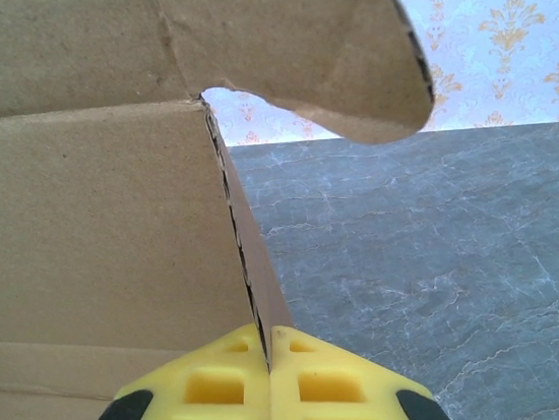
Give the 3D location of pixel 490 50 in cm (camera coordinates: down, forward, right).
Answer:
(-16.5, 40.5, 21.8)

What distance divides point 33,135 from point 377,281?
257 millimetres

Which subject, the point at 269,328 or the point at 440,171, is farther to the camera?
the point at 440,171

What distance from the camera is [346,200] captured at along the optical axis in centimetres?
37.0

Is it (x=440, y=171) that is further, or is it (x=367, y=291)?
(x=440, y=171)

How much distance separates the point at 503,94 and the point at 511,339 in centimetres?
29.6

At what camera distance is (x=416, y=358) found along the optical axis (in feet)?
0.807

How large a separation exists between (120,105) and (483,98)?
18.02 inches

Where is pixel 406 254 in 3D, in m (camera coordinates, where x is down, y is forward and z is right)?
(0.035, 0.310, 0.098)

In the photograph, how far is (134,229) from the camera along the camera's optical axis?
9.9 cm

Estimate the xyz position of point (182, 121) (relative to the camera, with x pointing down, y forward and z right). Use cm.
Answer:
(-1.6, 7.2, -1.8)

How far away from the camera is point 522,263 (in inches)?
11.27

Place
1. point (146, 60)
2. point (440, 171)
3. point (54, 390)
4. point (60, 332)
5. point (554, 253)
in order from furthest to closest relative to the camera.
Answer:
1. point (440, 171)
2. point (554, 253)
3. point (54, 390)
4. point (60, 332)
5. point (146, 60)

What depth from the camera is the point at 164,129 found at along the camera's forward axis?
0.074 meters

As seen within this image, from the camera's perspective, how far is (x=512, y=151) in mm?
390

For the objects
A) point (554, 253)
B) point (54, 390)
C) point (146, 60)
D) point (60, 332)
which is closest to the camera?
point (146, 60)

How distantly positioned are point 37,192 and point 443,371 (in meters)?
0.233

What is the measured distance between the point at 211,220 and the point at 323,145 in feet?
1.223

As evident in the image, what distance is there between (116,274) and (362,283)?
212 mm

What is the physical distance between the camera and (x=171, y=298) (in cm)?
12.4

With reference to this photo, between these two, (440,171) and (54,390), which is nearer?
(54,390)

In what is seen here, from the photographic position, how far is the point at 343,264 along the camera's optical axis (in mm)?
312

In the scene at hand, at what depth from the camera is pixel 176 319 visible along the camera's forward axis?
13.4 centimetres
